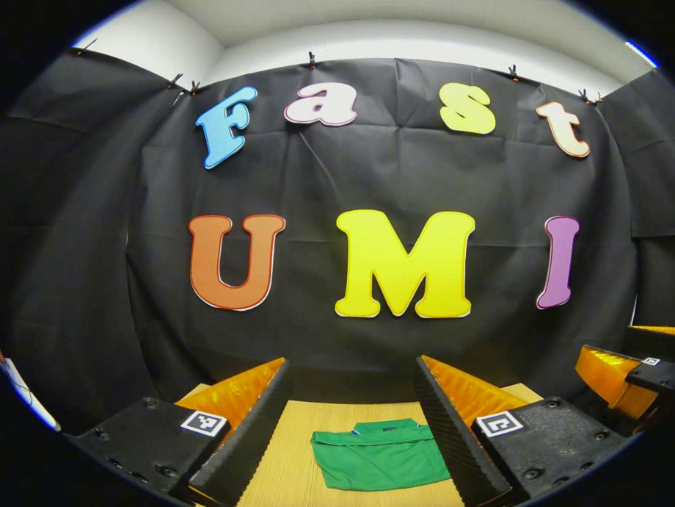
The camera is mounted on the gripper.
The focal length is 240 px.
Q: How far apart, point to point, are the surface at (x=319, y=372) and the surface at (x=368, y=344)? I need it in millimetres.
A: 155 millimetres
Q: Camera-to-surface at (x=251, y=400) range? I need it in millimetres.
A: 88 millimetres
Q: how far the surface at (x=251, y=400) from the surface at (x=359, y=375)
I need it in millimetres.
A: 514 millimetres
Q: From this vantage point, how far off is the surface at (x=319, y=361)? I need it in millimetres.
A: 524 millimetres
